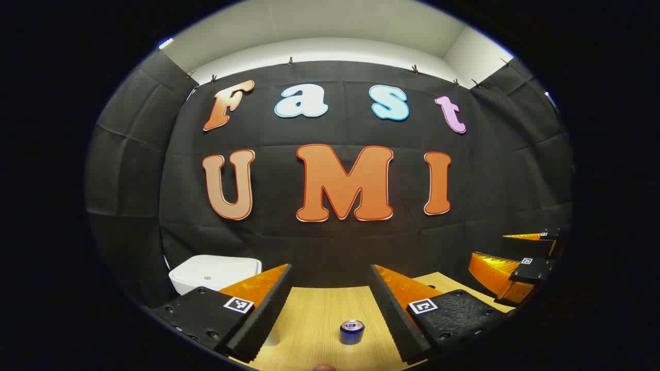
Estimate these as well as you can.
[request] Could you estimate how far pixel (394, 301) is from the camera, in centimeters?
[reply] Around 7.7 cm.
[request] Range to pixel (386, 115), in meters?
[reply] Around 0.663 m.
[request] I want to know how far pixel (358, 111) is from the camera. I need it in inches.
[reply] Around 26.2 in.
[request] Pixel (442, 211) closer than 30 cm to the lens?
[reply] No.
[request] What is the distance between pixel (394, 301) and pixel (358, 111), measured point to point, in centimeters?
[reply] Around 76.6 cm.
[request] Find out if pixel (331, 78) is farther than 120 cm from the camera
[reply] No.
